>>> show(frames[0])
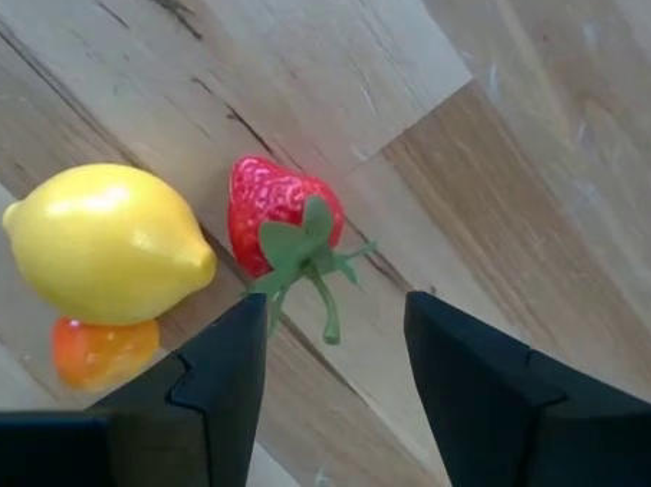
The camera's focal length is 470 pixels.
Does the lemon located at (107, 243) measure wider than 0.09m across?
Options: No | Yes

No

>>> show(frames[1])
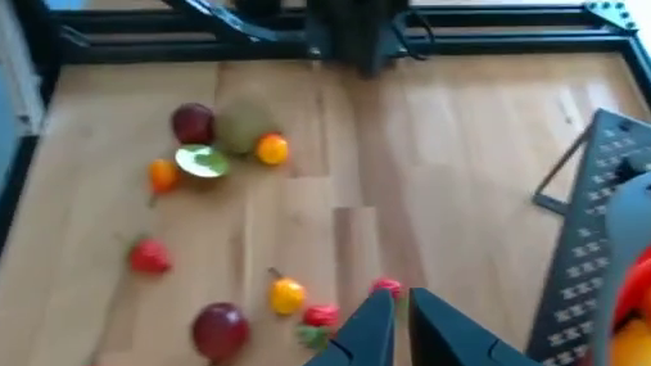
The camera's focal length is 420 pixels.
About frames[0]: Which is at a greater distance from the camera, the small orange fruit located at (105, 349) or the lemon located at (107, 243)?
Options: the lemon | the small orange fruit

the small orange fruit

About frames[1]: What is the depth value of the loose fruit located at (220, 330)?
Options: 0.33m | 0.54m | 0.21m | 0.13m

0.33m

